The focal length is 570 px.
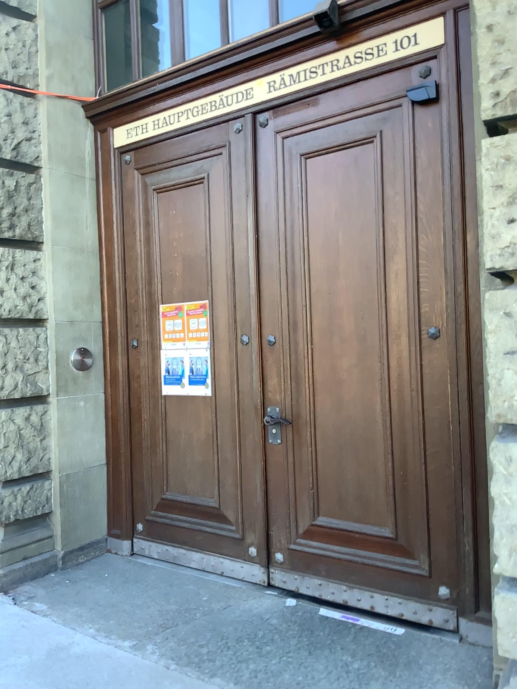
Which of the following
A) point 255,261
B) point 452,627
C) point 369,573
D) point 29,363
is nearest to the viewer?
point 452,627

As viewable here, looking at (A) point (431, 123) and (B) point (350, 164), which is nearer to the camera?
(A) point (431, 123)

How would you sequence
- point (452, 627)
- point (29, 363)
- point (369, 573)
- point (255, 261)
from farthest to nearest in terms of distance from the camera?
point (29, 363) → point (255, 261) → point (369, 573) → point (452, 627)

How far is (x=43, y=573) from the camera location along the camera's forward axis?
3.64m

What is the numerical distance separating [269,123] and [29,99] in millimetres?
1628

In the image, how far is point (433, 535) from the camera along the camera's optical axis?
2789mm

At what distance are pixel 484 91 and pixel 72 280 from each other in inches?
113

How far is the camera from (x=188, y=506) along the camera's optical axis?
3666 mm

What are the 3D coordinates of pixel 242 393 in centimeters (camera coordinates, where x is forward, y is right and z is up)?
(344, -9, -34)

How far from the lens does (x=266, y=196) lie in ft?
10.9

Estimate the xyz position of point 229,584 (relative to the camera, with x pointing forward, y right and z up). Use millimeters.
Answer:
(3400, -170, -1473)

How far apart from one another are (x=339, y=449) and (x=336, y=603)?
0.82m

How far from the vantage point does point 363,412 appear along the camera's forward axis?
300 cm

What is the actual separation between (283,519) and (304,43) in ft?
8.73

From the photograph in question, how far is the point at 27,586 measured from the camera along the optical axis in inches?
136

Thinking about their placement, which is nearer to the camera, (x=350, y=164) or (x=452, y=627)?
(x=452, y=627)

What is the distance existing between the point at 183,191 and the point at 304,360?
140cm

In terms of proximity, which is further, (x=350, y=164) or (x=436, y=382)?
(x=350, y=164)

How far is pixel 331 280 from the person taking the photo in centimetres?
309

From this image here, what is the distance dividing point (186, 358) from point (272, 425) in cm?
77

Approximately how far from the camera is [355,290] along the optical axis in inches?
119

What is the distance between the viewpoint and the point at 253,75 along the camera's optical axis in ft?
10.9

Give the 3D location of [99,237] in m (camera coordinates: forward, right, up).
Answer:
(4.07, -1.13, 0.71)
